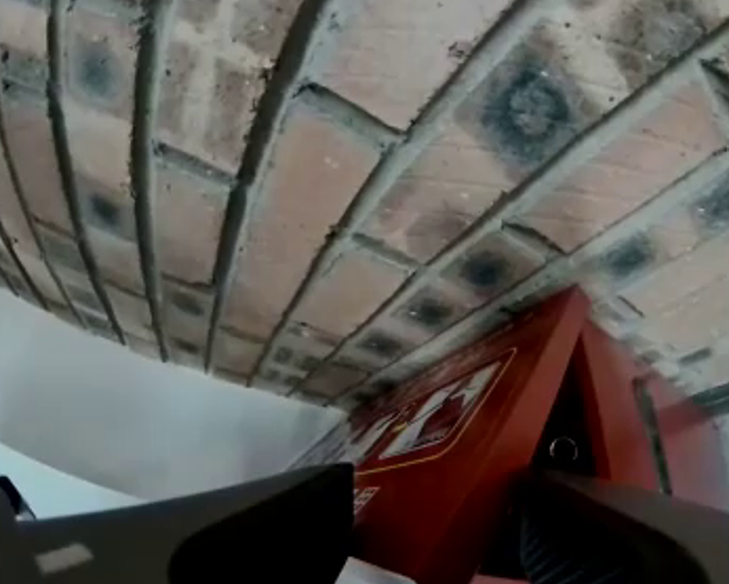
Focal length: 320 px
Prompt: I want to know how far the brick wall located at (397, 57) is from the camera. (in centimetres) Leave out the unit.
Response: 10.8

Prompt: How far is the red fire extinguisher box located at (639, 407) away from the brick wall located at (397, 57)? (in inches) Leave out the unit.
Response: 10.5

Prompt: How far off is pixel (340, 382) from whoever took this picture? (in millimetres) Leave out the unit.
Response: 395

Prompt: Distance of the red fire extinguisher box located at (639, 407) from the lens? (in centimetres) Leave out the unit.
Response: 17.0

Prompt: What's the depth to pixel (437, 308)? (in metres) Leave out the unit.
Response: 0.239

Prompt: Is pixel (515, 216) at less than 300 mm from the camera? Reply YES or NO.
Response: YES.

